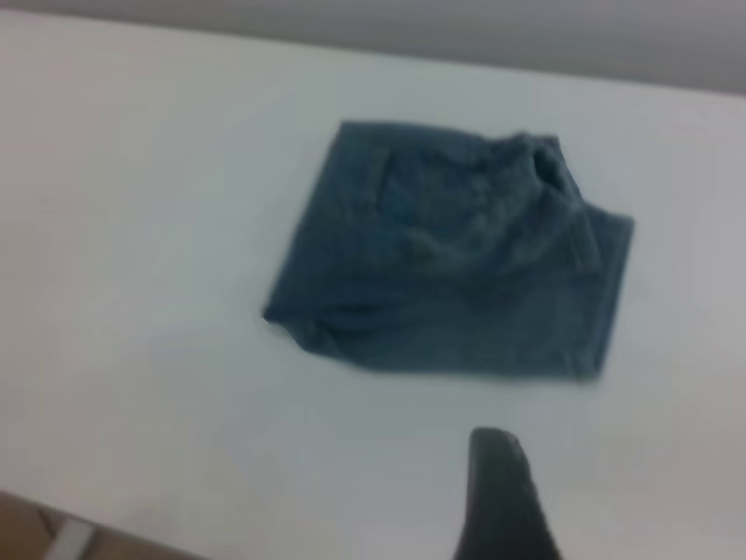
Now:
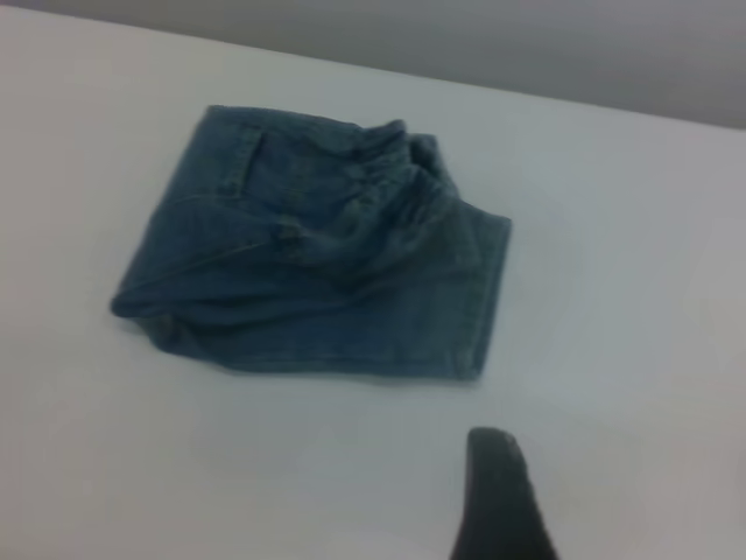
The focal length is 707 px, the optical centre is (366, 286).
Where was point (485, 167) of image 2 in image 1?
[607, 166]
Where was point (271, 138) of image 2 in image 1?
[400, 154]
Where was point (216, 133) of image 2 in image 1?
[349, 150]
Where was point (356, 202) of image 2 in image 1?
[482, 218]
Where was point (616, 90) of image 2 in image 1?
[744, 78]
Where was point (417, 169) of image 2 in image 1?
[543, 187]
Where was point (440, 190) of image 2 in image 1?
[563, 205]
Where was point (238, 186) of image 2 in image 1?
[371, 201]
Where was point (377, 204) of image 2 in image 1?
[500, 219]
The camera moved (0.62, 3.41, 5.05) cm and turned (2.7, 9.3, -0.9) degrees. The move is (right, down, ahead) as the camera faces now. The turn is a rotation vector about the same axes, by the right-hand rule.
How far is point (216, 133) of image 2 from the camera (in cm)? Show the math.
Match in image 1: (349, 150)
Lens distortion: small
Without the rotation = (349, 150) rotated by (-2.7, -9.3, 0.9) degrees = (235, 181)
Shift in y = 181 − 133 = 48 px
Pixels from centre = 181 − 286 = -105 px
Depth = (focal length × move down − pixels from centre × move ahead) / shift = (707 × 3.41 − (-105) × 5.05) / 48 = (2410.87 − (-530.25)) / 48 = 2941.12 / 48 = 61.3 cm
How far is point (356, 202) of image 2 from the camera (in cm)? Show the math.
Match in image 1: (482, 218)
Lens distortion: small
Without the rotation = (482, 218) rotated by (-2.7, -9.3, 0.9) degrees = (367, 253)
Shift in y = 253 − 202 = 51 px
Pixels from centre = 253 − 286 = -33 px
Depth = (focal length × move down − pixels from centre × move ahead) / shift = (707 × 3.41 − (-33) × 5.05) / 51 = (2410.87 − (-166.65)) / 51 = 2577.52 / 51 = 50.5 cm
